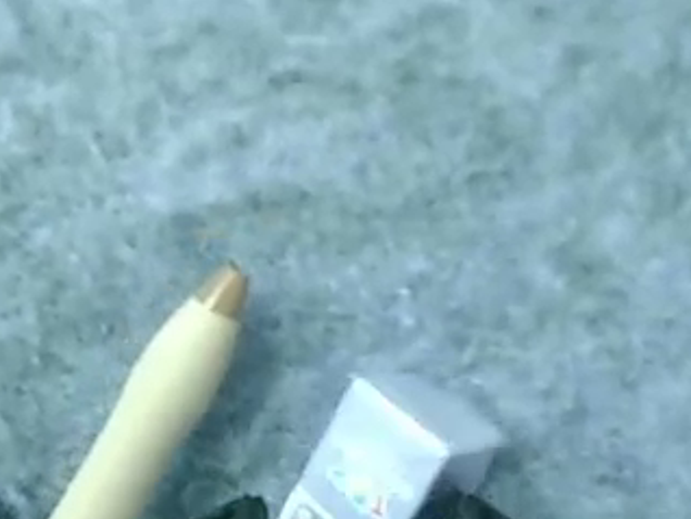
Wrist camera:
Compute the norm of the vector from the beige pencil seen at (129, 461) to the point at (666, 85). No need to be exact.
8 cm
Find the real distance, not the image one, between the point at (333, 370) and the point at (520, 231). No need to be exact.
3 cm
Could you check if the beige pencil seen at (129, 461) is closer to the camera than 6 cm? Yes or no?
no
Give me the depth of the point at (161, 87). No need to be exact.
13 cm
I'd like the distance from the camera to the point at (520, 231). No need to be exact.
12 cm
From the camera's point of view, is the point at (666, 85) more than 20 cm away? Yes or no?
no
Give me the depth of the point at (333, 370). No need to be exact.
13 cm
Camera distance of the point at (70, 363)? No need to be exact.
14 cm
